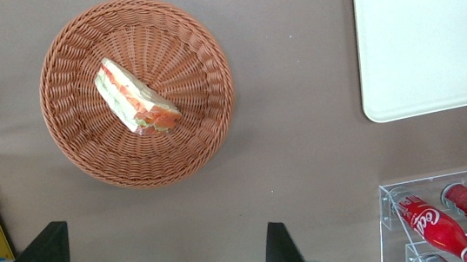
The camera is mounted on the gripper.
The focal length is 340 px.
Would the sandwich have to move leftward in the picture to reach its centre? Answer in JSON.
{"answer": "no"}
In the camera's view, shifting the gripper which way, left or right, would narrow the sideways gap to the sandwich? Answer in JSON.
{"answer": "left"}
